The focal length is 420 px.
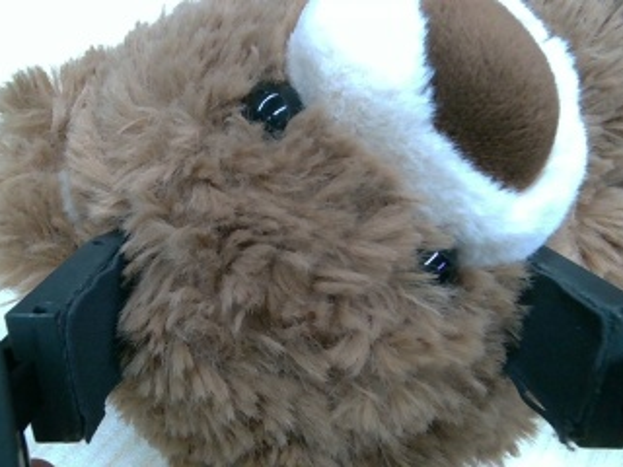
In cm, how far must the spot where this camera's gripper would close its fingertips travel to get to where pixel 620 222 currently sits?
8.1

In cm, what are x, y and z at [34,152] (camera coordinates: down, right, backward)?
(-1.9, -6.4, -9.1)

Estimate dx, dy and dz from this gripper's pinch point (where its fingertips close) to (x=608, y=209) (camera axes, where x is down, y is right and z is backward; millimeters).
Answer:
(-14, 80, -5)

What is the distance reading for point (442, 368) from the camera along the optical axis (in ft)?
0.253

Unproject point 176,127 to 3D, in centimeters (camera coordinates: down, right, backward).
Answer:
(-2.0, -2.5, -7.7)

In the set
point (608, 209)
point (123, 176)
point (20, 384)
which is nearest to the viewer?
point (20, 384)

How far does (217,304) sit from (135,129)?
3.8cm

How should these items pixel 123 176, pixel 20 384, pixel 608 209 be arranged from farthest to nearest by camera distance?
1. pixel 608 209
2. pixel 123 176
3. pixel 20 384

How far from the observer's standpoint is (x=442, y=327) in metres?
0.075

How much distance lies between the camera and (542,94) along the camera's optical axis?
0.253ft

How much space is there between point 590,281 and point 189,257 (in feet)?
0.224

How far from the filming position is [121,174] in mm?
79

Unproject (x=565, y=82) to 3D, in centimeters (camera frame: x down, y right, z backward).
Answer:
(-2.5, 4.2, -7.5)

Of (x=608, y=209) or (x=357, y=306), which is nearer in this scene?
(x=357, y=306)

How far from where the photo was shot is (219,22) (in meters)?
0.083

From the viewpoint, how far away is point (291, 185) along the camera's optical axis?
0.073m

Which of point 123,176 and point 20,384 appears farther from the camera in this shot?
point 123,176

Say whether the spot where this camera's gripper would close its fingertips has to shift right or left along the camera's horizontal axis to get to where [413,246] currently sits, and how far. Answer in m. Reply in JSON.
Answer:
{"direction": "right", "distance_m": 0.019}

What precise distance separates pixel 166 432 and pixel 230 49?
75 mm

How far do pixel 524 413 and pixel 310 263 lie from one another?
56 millimetres

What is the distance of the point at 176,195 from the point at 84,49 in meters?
0.188

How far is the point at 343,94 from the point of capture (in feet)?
0.252

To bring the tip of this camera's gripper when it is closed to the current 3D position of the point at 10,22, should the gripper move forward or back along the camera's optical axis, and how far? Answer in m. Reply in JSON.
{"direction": "forward", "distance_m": 0.099}

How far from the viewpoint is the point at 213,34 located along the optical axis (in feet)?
0.267

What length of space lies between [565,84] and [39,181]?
10.5 centimetres

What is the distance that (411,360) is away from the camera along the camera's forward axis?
7.4cm

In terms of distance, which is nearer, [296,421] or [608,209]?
[296,421]
